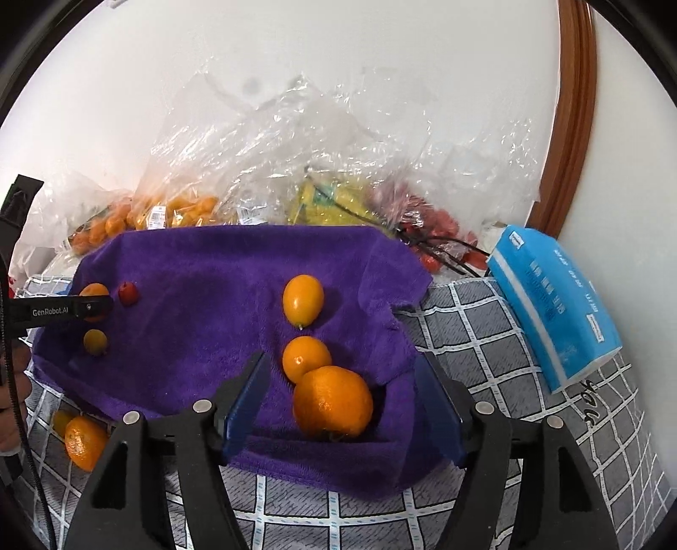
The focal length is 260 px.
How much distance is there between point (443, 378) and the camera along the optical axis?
85 mm

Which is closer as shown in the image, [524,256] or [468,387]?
[468,387]

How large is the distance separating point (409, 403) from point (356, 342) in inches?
2.80

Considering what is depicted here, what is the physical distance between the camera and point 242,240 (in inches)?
9.91

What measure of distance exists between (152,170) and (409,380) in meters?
0.41

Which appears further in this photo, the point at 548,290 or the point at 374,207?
the point at 374,207

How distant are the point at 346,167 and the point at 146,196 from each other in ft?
1.00

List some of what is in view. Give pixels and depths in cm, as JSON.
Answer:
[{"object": "checked bedding", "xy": [499, 351], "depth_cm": 18.1}]

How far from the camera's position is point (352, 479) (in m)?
0.11

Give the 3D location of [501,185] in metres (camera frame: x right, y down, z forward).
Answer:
(0.224, -0.146, 0.301)

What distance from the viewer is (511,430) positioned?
5.7 centimetres

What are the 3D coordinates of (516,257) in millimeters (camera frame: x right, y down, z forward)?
(162, -28, 205)

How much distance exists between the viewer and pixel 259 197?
280 mm

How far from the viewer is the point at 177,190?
29.4 cm

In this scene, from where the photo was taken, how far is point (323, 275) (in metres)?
0.24

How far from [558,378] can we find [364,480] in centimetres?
16.6

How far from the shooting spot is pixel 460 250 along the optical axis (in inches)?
10.71

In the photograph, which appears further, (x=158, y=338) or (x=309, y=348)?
(x=158, y=338)
